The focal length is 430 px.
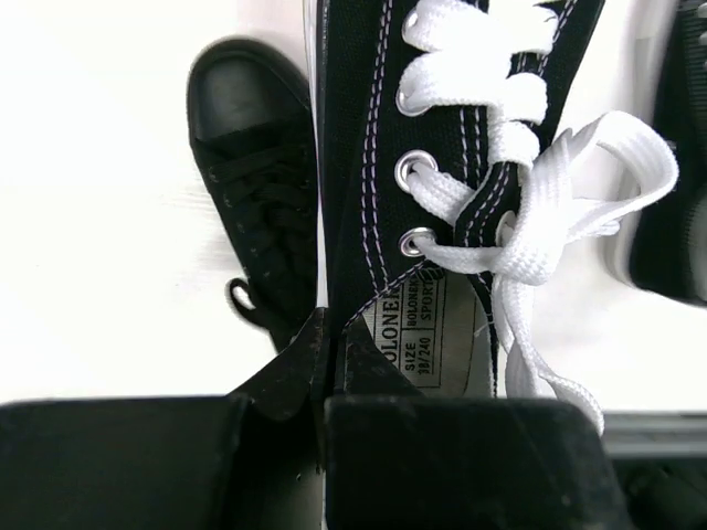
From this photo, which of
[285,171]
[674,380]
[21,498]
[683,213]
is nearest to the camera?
[21,498]

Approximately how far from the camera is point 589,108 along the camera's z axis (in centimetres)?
30.7

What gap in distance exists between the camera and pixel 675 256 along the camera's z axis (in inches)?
11.21

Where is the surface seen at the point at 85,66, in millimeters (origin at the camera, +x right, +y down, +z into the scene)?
(-169, -127, 266)

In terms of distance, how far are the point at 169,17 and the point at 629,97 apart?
31.7 centimetres

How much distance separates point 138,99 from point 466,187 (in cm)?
25.2

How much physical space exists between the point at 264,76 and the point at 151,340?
201mm

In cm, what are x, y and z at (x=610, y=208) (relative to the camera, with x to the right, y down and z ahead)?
(6.2, -1.6, 10.5)

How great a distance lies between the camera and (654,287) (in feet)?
0.993

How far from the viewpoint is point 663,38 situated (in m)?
0.279

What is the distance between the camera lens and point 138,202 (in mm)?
289

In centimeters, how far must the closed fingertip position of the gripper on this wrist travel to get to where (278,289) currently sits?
11.3

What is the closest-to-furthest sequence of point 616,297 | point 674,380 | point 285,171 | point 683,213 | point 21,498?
point 21,498 < point 285,171 < point 683,213 < point 616,297 < point 674,380

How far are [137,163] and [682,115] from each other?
35.5 cm

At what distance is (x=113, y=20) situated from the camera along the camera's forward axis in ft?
0.858

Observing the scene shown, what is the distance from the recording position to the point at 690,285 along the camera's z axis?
0.278m

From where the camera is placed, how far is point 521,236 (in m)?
0.098

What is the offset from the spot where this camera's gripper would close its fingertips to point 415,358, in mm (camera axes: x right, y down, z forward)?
(27, 14, 2)

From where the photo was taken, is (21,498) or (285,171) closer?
(21,498)

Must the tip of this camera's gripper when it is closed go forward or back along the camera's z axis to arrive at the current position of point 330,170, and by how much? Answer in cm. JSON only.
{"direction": "back", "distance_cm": 3.7}

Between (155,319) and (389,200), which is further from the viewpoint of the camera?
(155,319)

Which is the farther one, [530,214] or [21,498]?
[530,214]

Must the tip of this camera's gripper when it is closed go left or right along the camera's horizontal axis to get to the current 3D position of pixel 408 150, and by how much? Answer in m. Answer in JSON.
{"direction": "right", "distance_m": 0.019}

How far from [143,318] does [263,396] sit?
270 mm

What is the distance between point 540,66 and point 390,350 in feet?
0.316

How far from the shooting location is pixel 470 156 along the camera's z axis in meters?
0.107

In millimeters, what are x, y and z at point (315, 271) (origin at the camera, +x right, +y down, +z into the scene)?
(-23, 0, 246)
